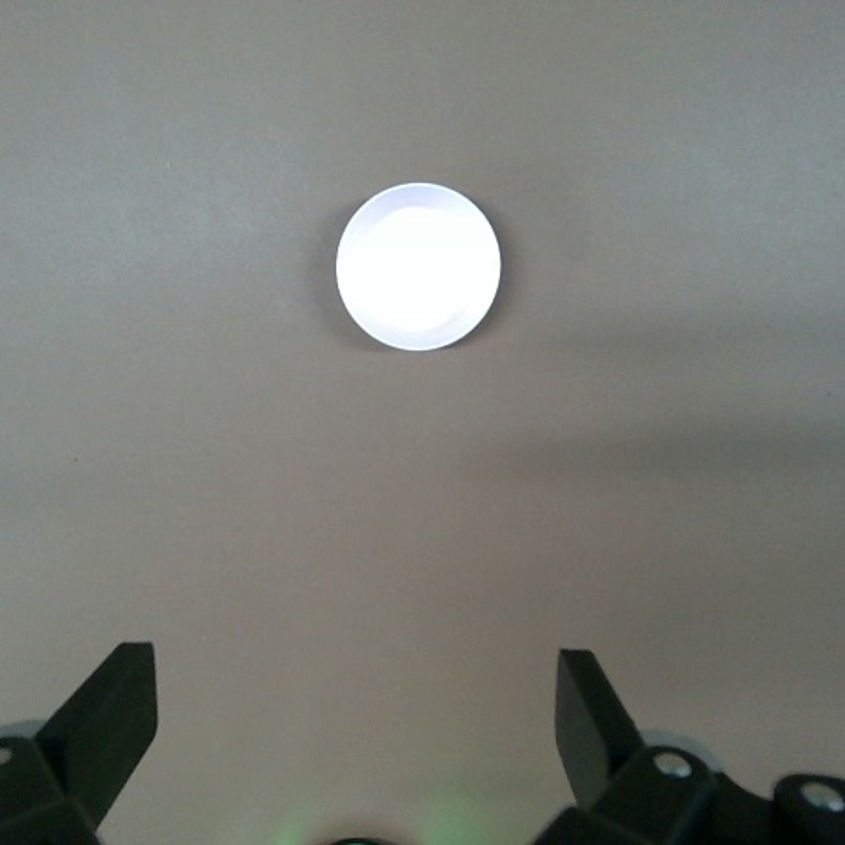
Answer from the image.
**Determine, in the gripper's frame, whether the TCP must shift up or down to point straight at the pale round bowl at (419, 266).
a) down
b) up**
b

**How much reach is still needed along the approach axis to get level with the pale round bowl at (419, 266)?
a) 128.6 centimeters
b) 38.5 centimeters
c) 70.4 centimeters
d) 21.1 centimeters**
b

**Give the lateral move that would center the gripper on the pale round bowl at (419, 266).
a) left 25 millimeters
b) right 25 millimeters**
b

